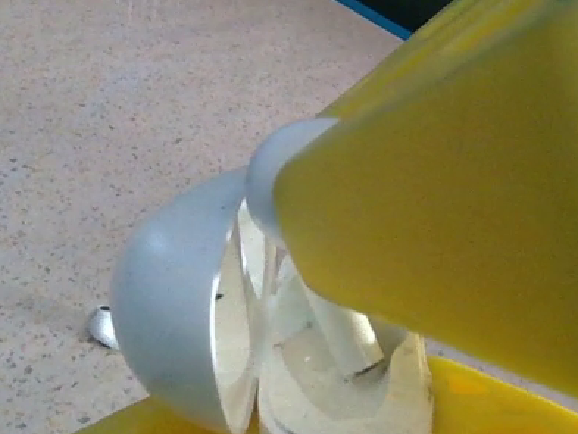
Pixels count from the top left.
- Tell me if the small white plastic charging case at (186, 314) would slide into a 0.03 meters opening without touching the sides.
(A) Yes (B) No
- (A)
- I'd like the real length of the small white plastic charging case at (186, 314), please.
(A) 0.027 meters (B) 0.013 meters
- (A)
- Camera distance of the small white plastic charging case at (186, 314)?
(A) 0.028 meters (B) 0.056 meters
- (B)
